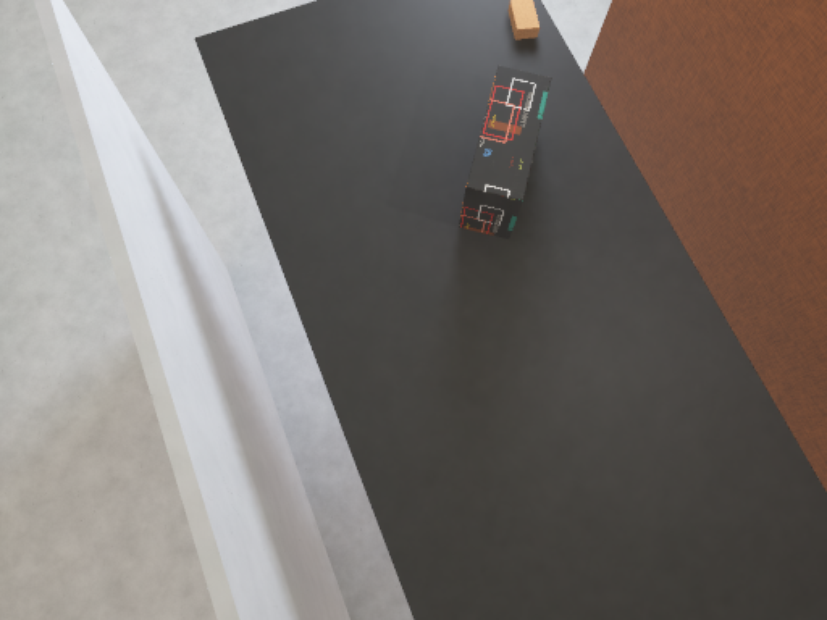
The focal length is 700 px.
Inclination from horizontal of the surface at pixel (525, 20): 2 degrees
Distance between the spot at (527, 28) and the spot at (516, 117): 26.0 centimetres
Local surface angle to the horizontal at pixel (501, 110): 0 degrees
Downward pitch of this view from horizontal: 71 degrees
